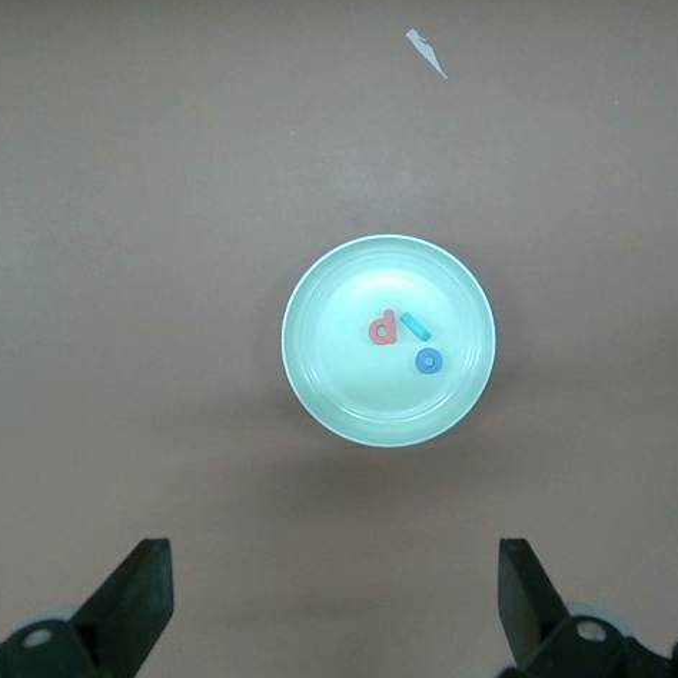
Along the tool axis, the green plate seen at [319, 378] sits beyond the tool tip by three hundred sixty-four millimetres.
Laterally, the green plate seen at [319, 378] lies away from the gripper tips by forty millimetres left.
